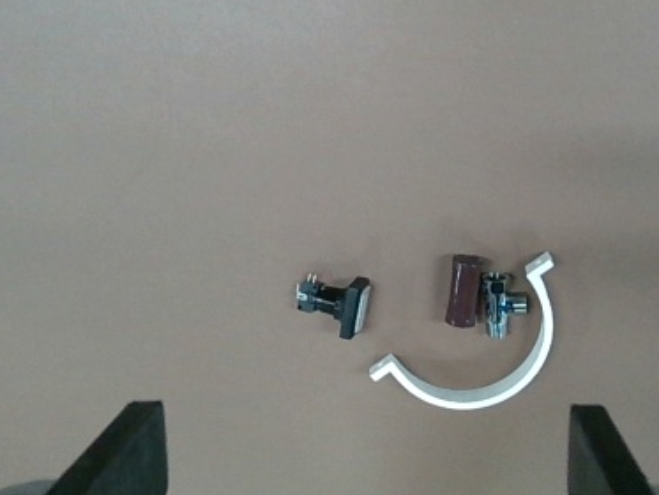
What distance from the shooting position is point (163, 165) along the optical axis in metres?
0.642

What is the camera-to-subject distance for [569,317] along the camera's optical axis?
623 millimetres

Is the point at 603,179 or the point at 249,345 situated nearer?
the point at 603,179

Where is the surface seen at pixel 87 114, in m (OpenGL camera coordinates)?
(-0.217, 0.122, -0.640)

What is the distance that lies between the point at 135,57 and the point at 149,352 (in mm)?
280

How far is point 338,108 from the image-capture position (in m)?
0.604

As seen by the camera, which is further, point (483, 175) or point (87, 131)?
point (87, 131)

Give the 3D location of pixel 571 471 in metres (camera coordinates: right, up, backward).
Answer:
(0.054, -0.050, -0.152)

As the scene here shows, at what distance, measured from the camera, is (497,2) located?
557 mm

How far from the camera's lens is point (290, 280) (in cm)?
65.5

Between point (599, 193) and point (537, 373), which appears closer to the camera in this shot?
point (599, 193)

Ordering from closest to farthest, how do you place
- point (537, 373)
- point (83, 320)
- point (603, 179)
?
point (603, 179) < point (537, 373) < point (83, 320)

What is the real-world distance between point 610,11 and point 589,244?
0.207 meters

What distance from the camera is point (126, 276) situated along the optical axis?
678mm

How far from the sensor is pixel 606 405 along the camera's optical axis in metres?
0.642

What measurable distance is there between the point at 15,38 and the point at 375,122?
0.331 meters

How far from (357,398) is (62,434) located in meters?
0.300

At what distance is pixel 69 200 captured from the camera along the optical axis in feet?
2.182

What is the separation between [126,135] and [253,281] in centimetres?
17.7

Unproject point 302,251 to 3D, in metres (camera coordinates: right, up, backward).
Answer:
(-0.023, -0.003, -0.645)

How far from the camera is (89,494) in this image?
0.126m

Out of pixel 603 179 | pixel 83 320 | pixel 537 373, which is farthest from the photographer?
pixel 83 320

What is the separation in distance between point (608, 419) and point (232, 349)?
56.8cm
